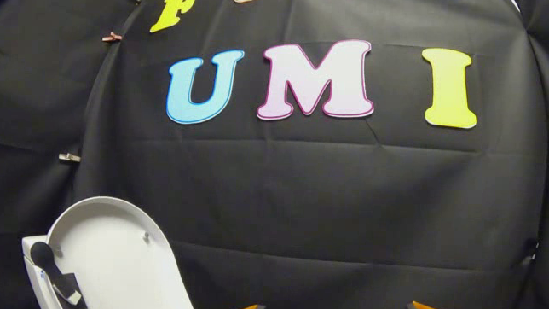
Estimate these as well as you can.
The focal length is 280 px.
What's the camera depth reading for the spot at 338,18 (millimetres)?
Answer:
915
Depth of the spot at 381,56 from the viewer (millimetres)?
Answer:
806
Answer this for the image: the spot at 321,119 closer to the camera than the spot at 398,189? Write 1 for yes and 0 for no.
Answer:
0
